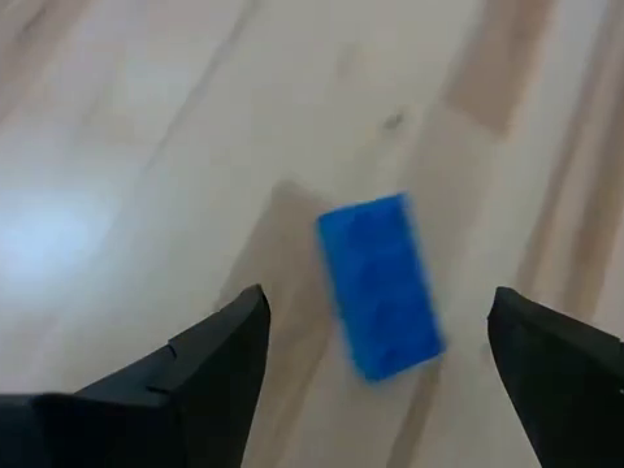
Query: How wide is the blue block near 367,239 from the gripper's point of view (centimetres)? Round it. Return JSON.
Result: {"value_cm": 4}
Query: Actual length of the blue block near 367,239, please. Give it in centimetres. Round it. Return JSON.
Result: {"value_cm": 6}
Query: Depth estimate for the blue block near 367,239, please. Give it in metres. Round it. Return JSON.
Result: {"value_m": 0.15}
